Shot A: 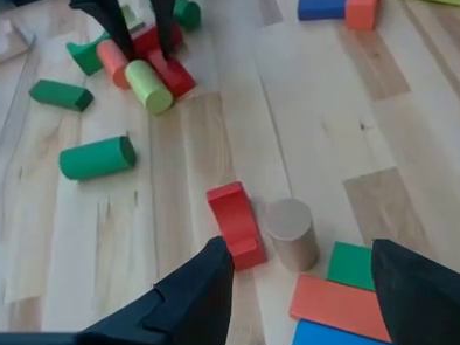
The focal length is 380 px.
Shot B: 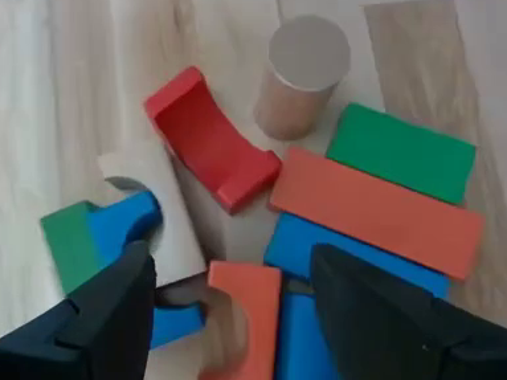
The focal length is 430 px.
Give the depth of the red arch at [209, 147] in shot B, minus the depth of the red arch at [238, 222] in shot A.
-9.9 centimeters
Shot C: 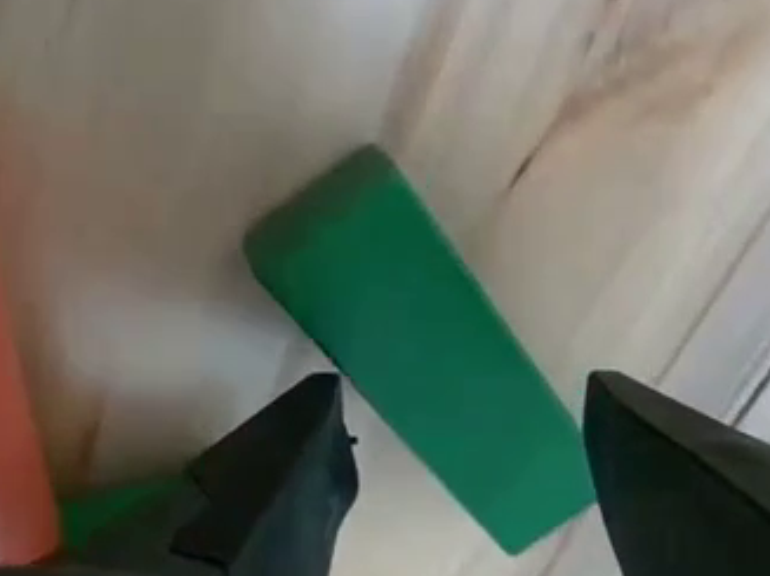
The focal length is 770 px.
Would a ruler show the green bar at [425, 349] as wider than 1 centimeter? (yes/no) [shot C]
yes
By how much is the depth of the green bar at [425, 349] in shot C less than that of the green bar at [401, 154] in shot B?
8.4 centimeters
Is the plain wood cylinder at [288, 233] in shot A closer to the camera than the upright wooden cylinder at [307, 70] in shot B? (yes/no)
no
